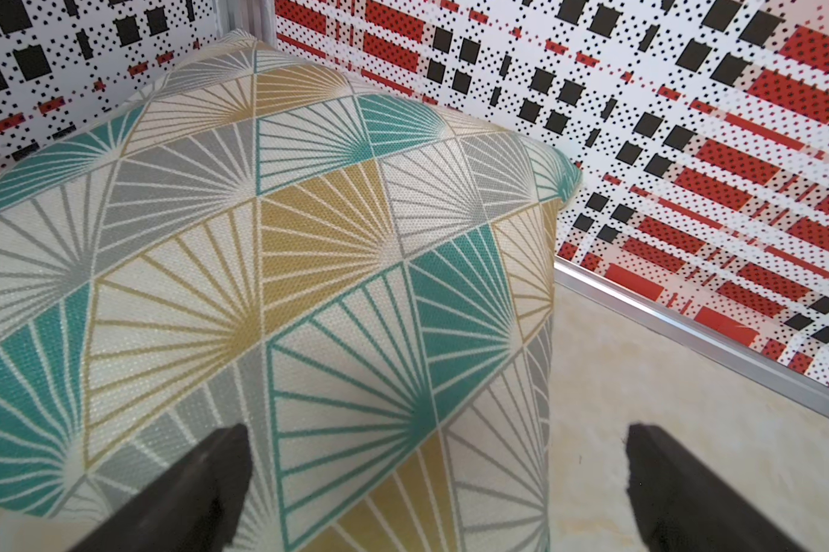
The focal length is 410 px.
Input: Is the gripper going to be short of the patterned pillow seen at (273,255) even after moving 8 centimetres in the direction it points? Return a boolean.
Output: true
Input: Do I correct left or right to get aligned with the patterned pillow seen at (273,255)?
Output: left
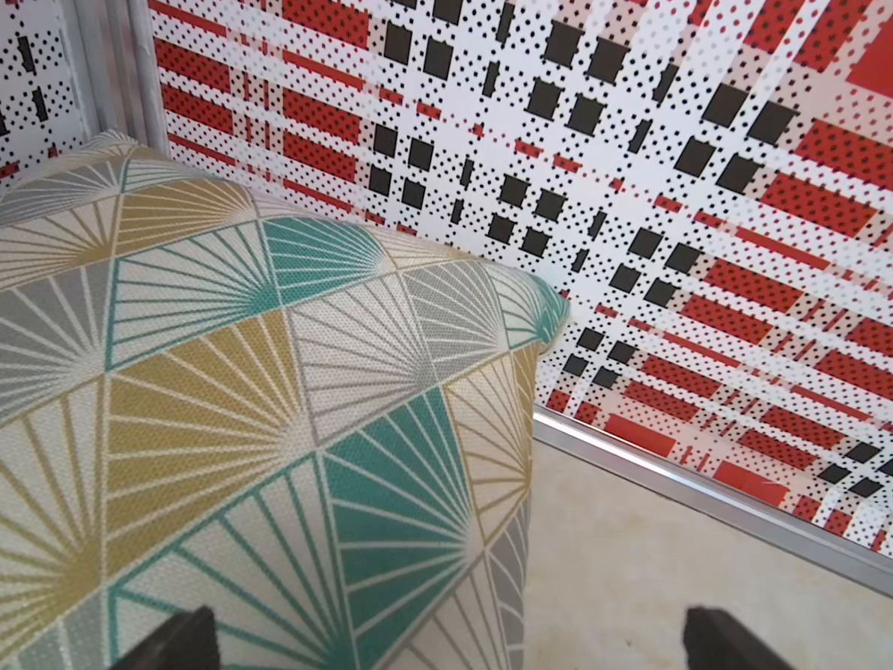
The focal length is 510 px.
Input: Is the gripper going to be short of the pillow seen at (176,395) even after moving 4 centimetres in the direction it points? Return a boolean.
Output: true
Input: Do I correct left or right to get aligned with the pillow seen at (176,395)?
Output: left
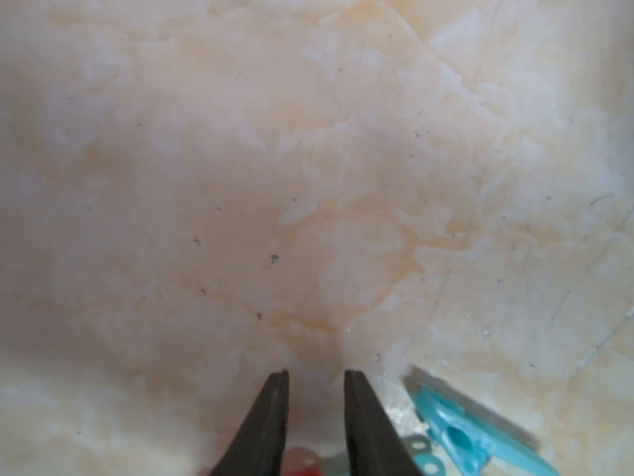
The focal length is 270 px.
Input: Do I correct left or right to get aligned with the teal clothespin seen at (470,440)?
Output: right
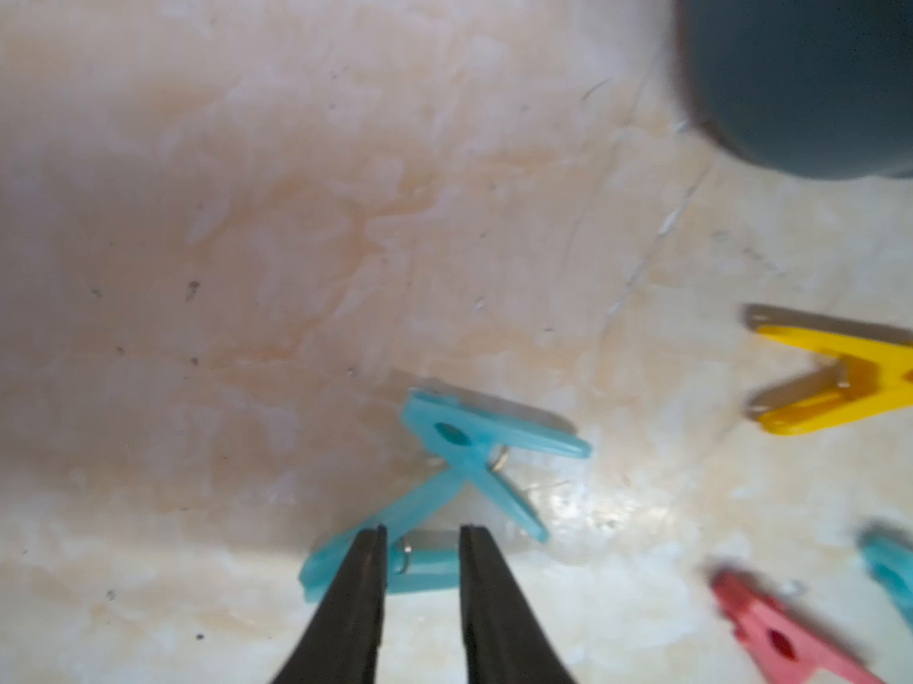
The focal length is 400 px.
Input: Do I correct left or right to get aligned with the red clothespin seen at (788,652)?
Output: right
